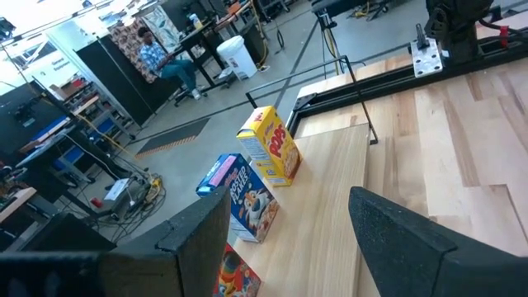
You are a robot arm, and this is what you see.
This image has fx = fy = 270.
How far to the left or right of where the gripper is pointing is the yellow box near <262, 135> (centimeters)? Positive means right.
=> -1.7
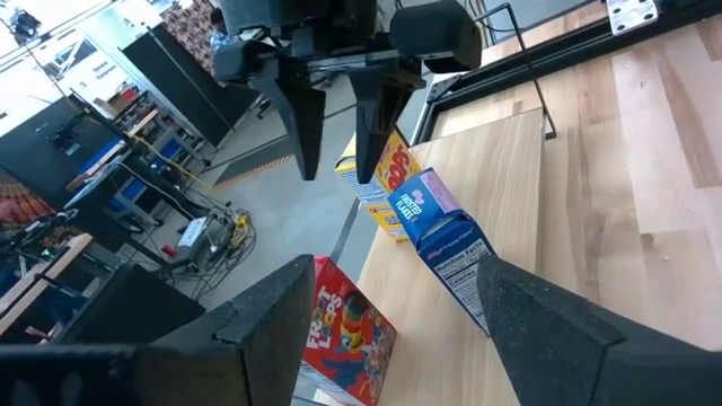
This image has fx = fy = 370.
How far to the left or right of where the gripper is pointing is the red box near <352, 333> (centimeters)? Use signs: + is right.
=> -2.0
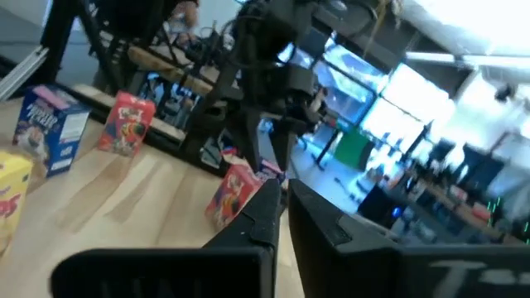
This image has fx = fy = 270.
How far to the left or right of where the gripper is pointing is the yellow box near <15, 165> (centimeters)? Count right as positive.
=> -24.1
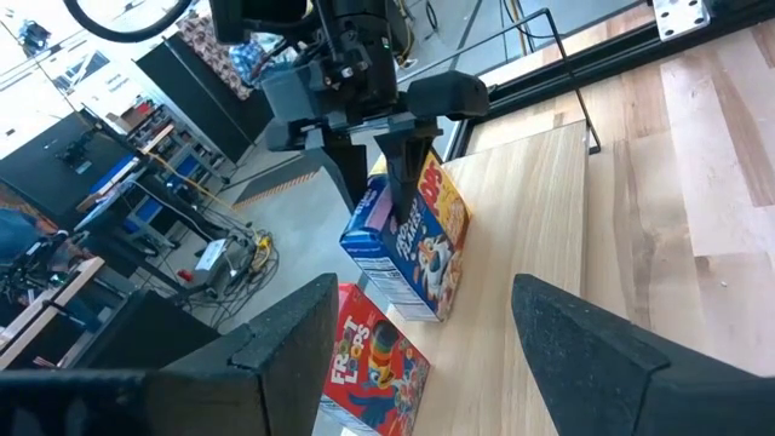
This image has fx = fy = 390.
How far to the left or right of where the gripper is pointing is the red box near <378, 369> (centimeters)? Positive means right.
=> -2.0
